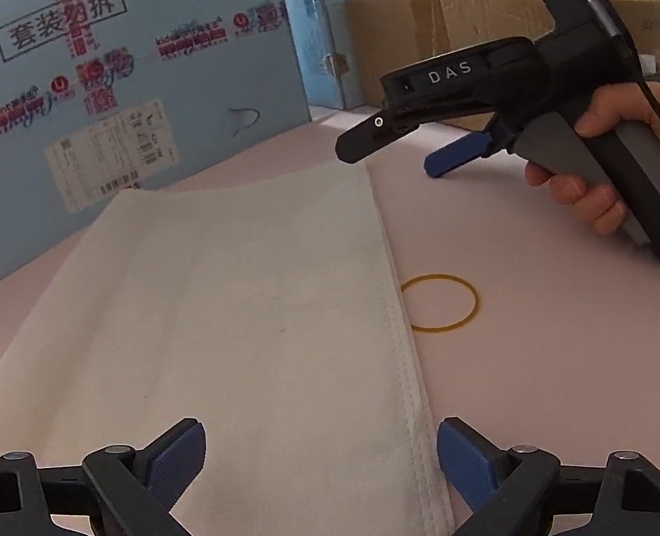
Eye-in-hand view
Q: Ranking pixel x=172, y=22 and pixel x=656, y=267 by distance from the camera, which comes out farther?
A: Pixel x=172, y=22.
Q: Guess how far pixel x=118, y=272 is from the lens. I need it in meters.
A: 0.321 m.
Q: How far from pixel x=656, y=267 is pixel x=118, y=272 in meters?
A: 0.357 m.
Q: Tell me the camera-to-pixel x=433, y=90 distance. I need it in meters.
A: 0.212 m.
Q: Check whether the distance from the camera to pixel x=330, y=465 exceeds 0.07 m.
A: Yes.
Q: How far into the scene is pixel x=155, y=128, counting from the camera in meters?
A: 0.443 m.
